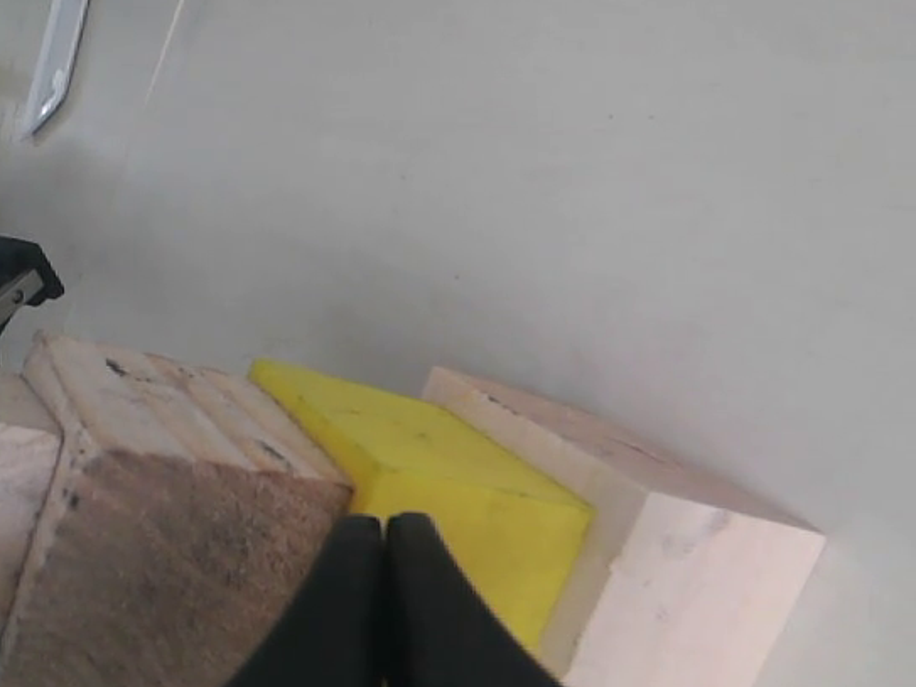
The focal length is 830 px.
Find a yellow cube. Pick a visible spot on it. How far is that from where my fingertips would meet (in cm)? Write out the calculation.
Where the fingertips would meet: at (384, 578), depth: about 12.0 cm
Yellow cube: at (513, 529), depth: about 16.8 cm
Ahead = object depth - fingertip depth = 16.8 - 12.0 = 4.8 cm
Right of the fingertips: about 2.7 cm
Down from the fingertips: about 0.3 cm
Straight-line distance = sqrt(ahead^2 + right^2 + down^2) = sqrt(4.8^2 + 2.7^2 + 0.3^2) = 5.5 cm
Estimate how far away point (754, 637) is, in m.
0.217
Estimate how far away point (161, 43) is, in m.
0.766
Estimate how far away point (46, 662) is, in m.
0.132
